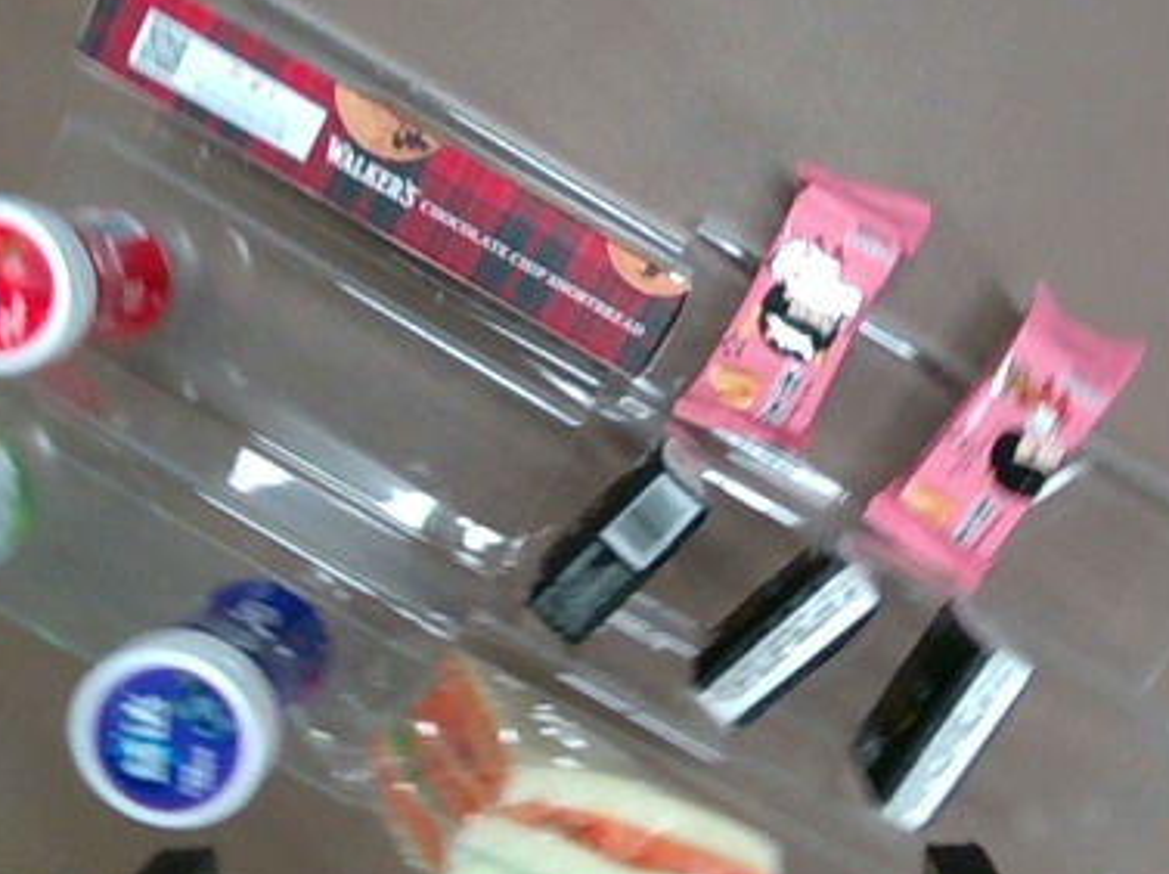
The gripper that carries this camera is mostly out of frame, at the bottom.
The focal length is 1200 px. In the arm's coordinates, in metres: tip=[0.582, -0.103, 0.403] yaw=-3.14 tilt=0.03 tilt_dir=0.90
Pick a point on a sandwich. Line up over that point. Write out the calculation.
Sandwich: at (587, 847)
Going straight down, the gripper lands at: (646, 488)
Gap right in the image ≈ -0.017 m
Gap up in the image ≈ -0.093 m
Image right, in the arm's axes = (cos(yaw), sin(yaw)) = (cos(-3.14), sin(-3.14)) = (-1.000, -0.002)
Image up, in the arm's axes = (-sin(yaw), cos(yaw)) = (0.002, -1.000)
Move = gap right · image right + gap up · image up = -0.017 · (-1.000, -0.002) + (-0.093) · (0.002, -1.000) = (0.017, 0.093) m
New position = tip + move = (0.582, -0.103) + (0.017, 0.093) = (0.599, -0.010) m
Distance to move = √(0.017² + 0.093²) = 0.095 m
Lined up to begin with (within 0.02 m)? 0.095 ≥ 0.02, so no
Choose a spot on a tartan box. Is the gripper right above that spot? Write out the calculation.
Tartan box: at (389, 165)
Going straight down, the gripper lands at: (646, 488)
Gap right in the image ≈ -0.093 m
Gap up in the image ≈ 0.114 m
Image right, in the arm's axes = (cos(yaw), sin(yaw)) = (cos(-3.14), sin(-3.14)) = (-1.000, -0.002)
Image up, in the arm's axes = (-sin(yaw), cos(yaw)) = (0.002, -1.000)
Move = gap right · image right + gap up · image up = -0.093 · (-1.000, -0.002) + 0.114 · (0.002, -1.000) = (0.093, -0.114) m
New position = tip + move = (0.582, -0.103) + (0.093, -0.114) = (0.675, -0.217) m
Distance to move = √(0.093² + (-0.114)²) = 0.147 m
Lined up (within 0.02 m)? 0.147 ≥ 0.02, so no
